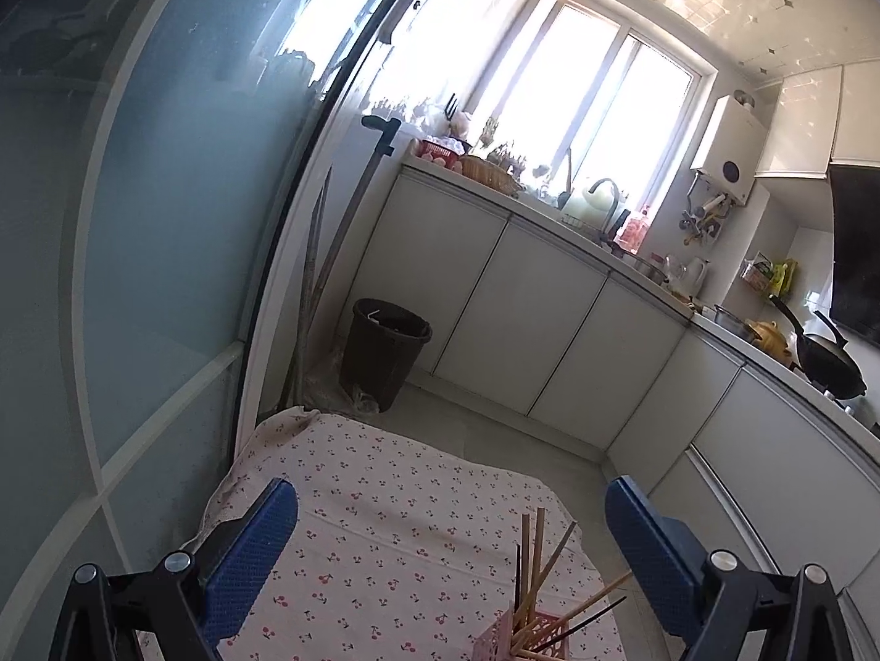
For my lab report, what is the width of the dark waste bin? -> That'd be about 8.3 inches.
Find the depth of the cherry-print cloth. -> 17.9 inches from the camera.
